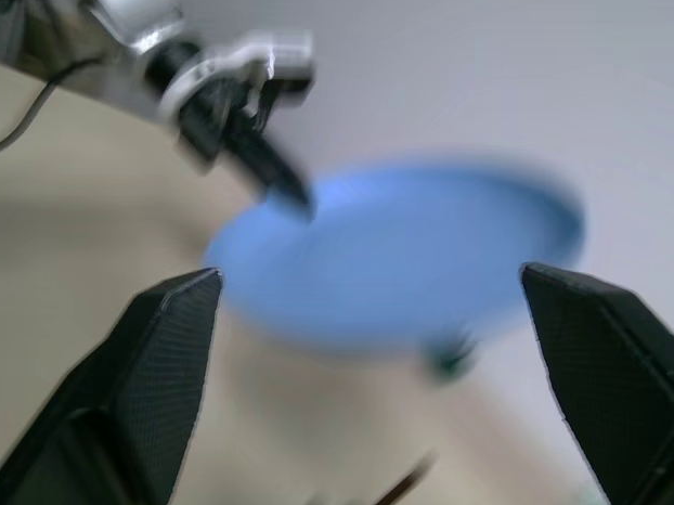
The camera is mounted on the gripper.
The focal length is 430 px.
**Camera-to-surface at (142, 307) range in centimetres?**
7.2 centimetres

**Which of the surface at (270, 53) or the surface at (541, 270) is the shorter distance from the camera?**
The surface at (541, 270)

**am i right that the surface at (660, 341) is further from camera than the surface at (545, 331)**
No

